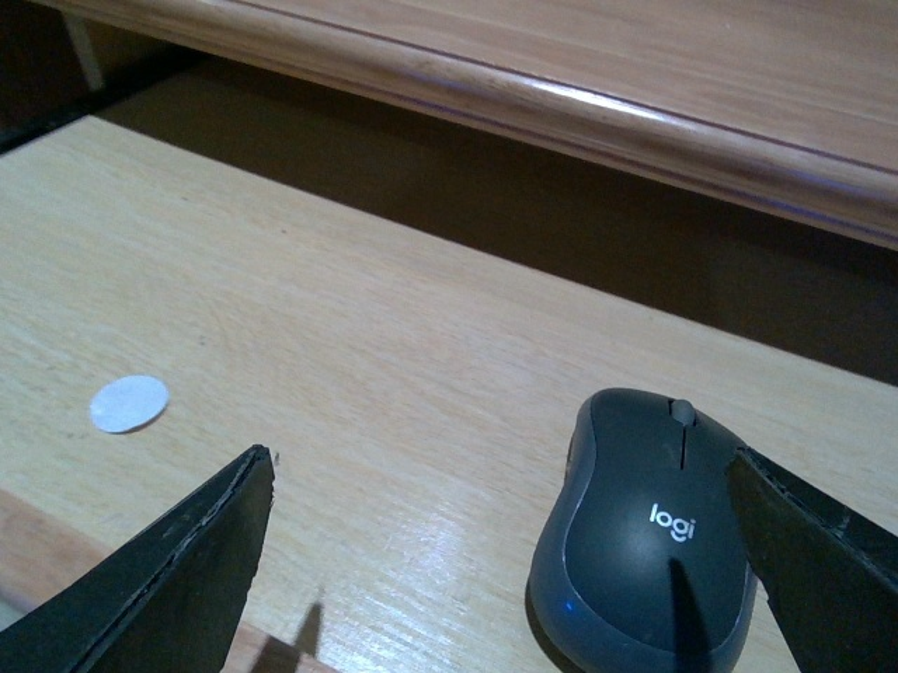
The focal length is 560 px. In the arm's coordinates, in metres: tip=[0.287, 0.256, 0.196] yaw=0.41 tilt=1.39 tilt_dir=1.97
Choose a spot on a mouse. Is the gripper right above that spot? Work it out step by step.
Mouse: at (646, 548)
Going straight down, the gripper lands at: (453, 643)
Error right in the picture ~ 0.045 m
Error up in the picture ~ 0.010 m
Picture right, in the arm's axes = (cos(yaw), sin(yaw)) = (cos(0.41), sin(0.41)) = (0.917, 0.399)
Picture up, in the arm's axes = (-sin(yaw), cos(yaw)) = (-0.399, 0.917)
Move = error right * picture right + error up * picture up = 0.045 * (0.917, 0.399) + 0.010 * (-0.399, 0.917) = (0.037, 0.027) m
Target = tip + move = (0.287, 0.256) + (0.037, 0.027) = (0.324, 0.283) m
Length of the move = sqrt(0.037**2 + 0.027**2) = 0.046 m
Lined up (within 0.02 m)? 0.046 >= 0.02, so no
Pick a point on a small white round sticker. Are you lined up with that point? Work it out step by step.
Small white round sticker: at (131, 404)
Going straight down, the gripper lands at: (453, 643)
Error right in the picture ~ -0.113 m
Error up in the picture ~ 0.070 m
Picture right, in the arm's axes = (cos(yaw), sin(yaw)) = (cos(0.41), sin(0.41)) = (0.917, 0.399)
Picture up, in the arm's axes = (-sin(yaw), cos(yaw)) = (-0.399, 0.917)
Move = error right * picture right + error up * picture up = -0.113 * (0.917, 0.399) + 0.070 * (-0.399, 0.917) = (-0.132, 0.019) m
Target = tip + move = (0.287, 0.256) + (-0.132, 0.019) = (0.155, 0.275) m
Length of the move = sqrt((-0.132)**2 + 0.019**2) = 0.133 m
Lined up (within 0.02 m)? 0.133 >= 0.02, so no
